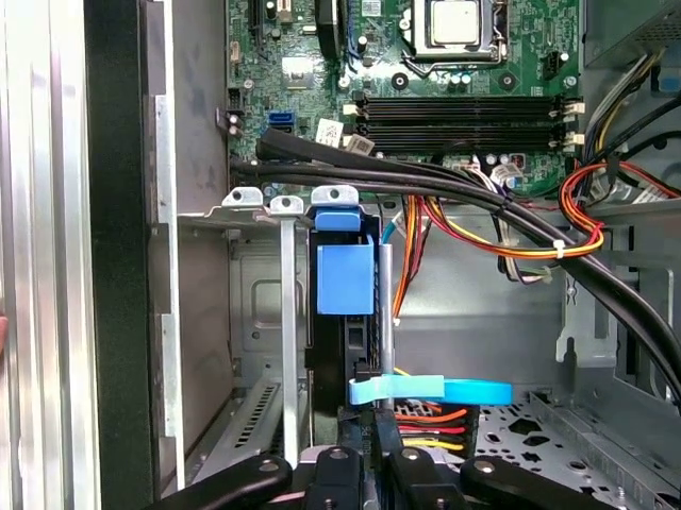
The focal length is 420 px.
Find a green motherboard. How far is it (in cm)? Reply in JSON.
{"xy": [280, 69], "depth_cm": 29.4}
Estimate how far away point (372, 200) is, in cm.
29.9
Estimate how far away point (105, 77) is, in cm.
13.8
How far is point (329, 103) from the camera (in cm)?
29.5
